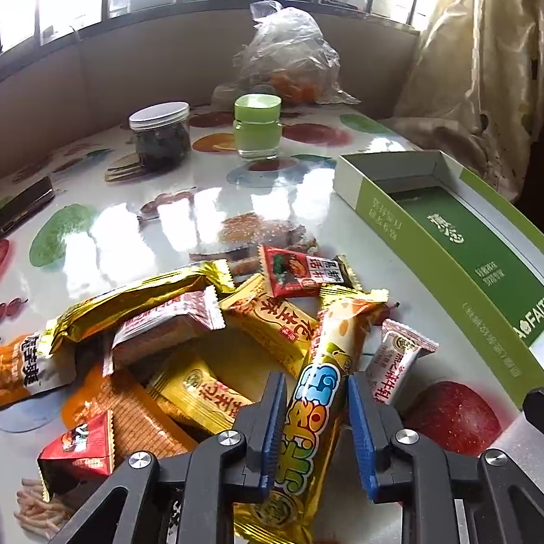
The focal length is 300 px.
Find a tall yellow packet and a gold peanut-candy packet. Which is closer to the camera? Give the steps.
Tall yellow packet: pixel (277, 525), depth ≈ 8.5 cm
Gold peanut-candy packet: pixel (274, 322), depth ≈ 14.8 cm
Depths: 8.5 < 14.8
Closer: tall yellow packet
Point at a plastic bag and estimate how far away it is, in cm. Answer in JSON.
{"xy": [287, 61], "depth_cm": 34.7}
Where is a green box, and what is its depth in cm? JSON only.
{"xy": [513, 294], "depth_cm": 21.2}
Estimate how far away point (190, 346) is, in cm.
14.5
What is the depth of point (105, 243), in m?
0.20
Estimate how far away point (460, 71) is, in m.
0.50
